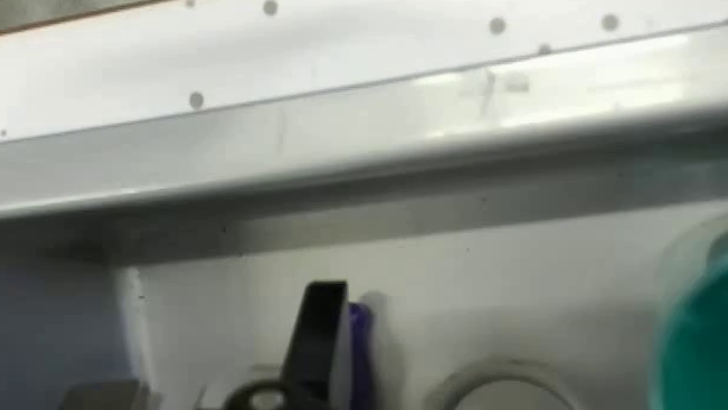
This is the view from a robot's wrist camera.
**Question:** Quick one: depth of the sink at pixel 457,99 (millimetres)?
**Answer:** Around 142 mm.

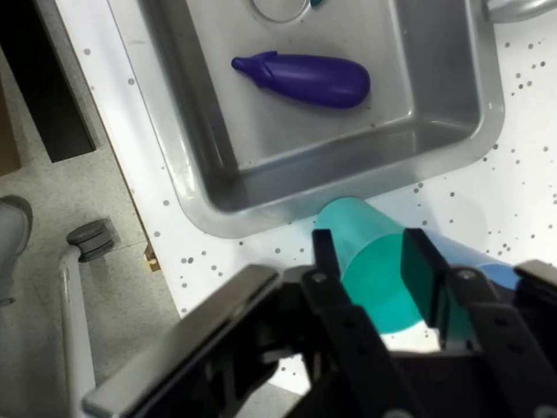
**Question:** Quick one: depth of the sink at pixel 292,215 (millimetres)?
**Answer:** Around 222 mm.

